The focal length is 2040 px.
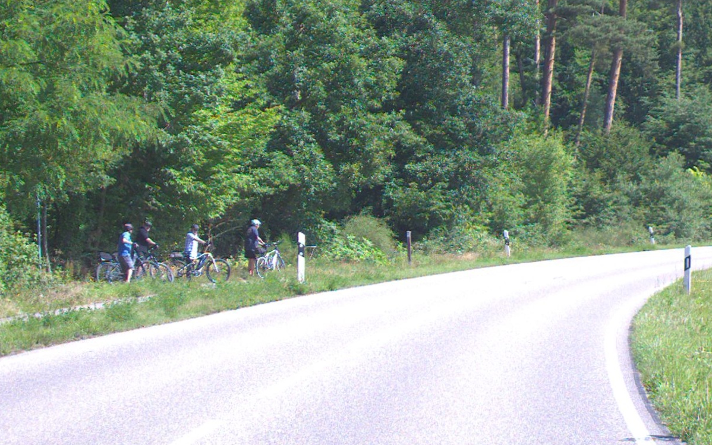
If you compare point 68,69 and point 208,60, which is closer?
point 68,69

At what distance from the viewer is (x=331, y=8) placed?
68.2 meters

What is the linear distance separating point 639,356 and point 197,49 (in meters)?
37.2

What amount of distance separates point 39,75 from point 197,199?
1981 centimetres

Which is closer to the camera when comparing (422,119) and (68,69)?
(68,69)

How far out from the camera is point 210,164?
59.0 m

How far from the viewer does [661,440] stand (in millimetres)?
14023

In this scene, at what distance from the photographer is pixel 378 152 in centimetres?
6926

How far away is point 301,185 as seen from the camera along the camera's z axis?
213 ft

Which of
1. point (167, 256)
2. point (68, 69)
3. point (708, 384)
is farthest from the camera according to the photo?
point (167, 256)

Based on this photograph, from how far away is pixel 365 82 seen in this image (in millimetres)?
69241

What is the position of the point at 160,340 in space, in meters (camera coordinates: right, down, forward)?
(-2.28, 1.36, 23.81)

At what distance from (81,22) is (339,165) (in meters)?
25.7

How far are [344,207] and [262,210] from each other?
19.9 feet

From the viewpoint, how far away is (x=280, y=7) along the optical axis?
2699 inches

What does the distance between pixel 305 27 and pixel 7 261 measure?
32431 mm

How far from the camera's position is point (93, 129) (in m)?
40.2

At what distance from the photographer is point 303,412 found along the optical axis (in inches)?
607

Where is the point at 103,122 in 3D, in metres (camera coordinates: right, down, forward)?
(-5.06, -2.01, 41.06)

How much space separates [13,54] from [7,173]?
3.94m

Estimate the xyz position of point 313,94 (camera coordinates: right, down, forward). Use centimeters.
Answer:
(-141, -424, 6796)

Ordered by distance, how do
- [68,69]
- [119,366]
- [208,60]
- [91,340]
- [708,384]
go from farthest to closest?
1. [208,60]
2. [68,69]
3. [91,340]
4. [119,366]
5. [708,384]

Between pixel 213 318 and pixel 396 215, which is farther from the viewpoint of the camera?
pixel 396 215
